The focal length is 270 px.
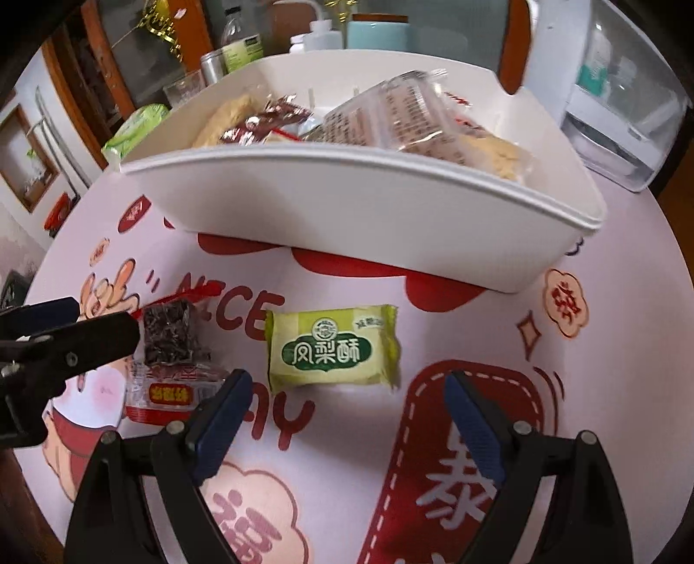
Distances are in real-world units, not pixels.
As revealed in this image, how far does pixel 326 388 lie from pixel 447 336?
7.5 centimetres

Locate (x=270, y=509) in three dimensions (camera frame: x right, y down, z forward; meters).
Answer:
(-0.043, 0.116, 0.108)

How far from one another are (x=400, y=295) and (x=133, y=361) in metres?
0.181

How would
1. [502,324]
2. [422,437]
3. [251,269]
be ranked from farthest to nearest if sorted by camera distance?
[251,269]
[502,324]
[422,437]

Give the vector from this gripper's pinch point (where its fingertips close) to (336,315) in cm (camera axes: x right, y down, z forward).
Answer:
(-0.7, -2.8, 1.1)

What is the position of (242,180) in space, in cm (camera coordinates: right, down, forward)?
(-5.5, -6.2, 12.2)

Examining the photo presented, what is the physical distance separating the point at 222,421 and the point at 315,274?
0.111 m

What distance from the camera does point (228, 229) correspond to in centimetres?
17.6

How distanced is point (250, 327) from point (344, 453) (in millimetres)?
93

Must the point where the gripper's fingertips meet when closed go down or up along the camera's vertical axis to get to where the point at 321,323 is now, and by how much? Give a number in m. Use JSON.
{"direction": "up", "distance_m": 0.024}

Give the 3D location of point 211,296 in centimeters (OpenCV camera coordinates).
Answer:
(-9.5, -0.2, 16.7)

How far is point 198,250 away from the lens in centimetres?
18.9

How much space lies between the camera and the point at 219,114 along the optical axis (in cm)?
18.8

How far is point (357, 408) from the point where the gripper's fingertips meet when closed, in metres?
0.022

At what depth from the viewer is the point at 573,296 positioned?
15.2cm

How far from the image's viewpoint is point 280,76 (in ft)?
0.796

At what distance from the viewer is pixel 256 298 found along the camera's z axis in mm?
166

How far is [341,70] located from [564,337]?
1.146 ft

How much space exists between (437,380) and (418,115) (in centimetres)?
14.2

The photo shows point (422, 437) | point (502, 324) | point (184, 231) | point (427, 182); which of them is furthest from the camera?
point (184, 231)

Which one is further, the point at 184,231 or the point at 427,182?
the point at 184,231

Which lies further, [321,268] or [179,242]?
[179,242]

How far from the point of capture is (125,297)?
0.175 meters

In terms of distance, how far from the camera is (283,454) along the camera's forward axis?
0.123 meters

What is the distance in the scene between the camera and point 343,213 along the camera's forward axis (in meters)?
0.130

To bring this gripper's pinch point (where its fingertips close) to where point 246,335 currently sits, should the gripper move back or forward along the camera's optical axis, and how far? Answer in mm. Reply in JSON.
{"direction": "forward", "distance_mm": 25}
